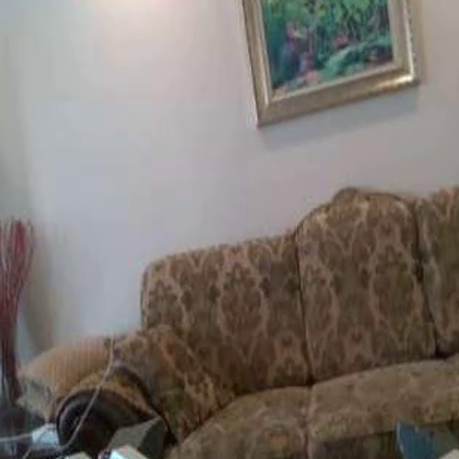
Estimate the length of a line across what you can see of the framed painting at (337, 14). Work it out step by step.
Physical size ≈ 77.9 cm
Edge pixels: (247, 27), (407, 5)
Size in pixels = sqrt((407 - 247)^2 + (27 - 5)^2) = 162 px
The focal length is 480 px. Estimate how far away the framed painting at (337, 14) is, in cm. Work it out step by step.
Depth = focal length * physical size / size in pixels = 480 * 77.9 / 162 = 230.8 cm
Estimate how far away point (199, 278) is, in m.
2.223
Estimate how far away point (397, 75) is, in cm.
233.3
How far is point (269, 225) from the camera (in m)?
2.458
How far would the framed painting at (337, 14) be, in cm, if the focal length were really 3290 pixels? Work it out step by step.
Depth = focal length * physical size / size in pixels = 3290 * 77.9 / 162 = 1582.0 cm
